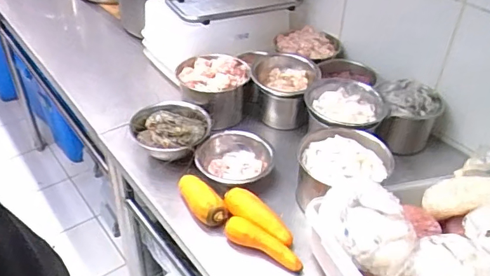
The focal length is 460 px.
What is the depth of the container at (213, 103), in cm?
113.4
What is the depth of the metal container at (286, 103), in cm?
111.2
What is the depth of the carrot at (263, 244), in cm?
80.0
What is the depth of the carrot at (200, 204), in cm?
88.1
